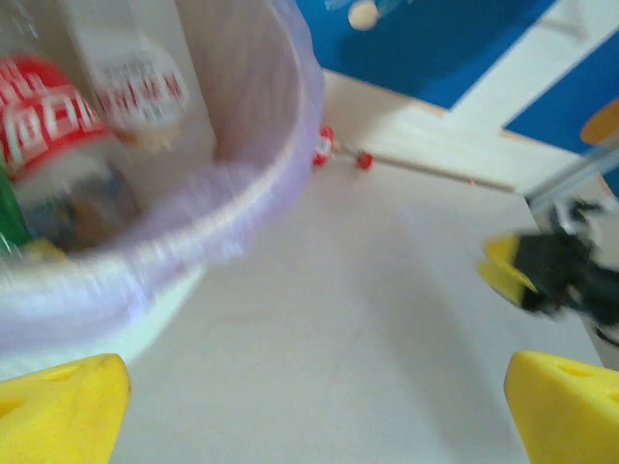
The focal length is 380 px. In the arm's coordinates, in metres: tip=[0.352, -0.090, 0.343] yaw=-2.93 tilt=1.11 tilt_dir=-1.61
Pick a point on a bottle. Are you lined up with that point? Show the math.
Bottle: pixel (75, 200)
Spot straight below the gripper: (155, 460)
Gap right in the image: about -0.084 m
Gap up in the image: about 0.091 m
Image right, in the arm's axes = (cos(yaw), sin(yaw)) = (cos(-2.93), sin(-2.93)) = (-0.978, -0.210)
Image up, in the arm's axes = (-sin(yaw), cos(yaw)) = (0.210, -0.978)
Move = gap right * image right + gap up * image up = -0.084 * (-0.978, -0.210) + 0.091 * (0.210, -0.978) = (0.101, -0.071) m
Goal = tip + move = (0.352, -0.090) + (0.101, -0.071) = (0.453, -0.161) m
Distance to move = sqrt(0.101^2 + (-0.071)^2) = 0.123 m
Lined up (within 0.02 m)? 0.123 >= 0.02, so no
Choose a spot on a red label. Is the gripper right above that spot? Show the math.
Red label: pixel (45, 116)
Spot straight below the gripper: (155, 460)
Gap right in the image: about -0.104 m
Gap up in the image: about 0.117 m
Image right, in the arm's axes = (cos(yaw), sin(yaw)) = (cos(-2.93), sin(-2.93)) = (-0.978, -0.210)
Image up, in the arm's axes = (-sin(yaw), cos(yaw)) = (0.210, -0.978)
Move = gap right * image right + gap up * image up = -0.104 * (-0.978, -0.210) + 0.117 * (0.210, -0.978) = (0.126, -0.093) m
Goal = tip + move = (0.352, -0.090) + (0.126, -0.093) = (0.478, -0.183) m
Distance to move = sqrt(0.126^2 + (-0.093)^2) = 0.157 m
Lined up (within 0.02 m)? 0.157 >= 0.02, so no
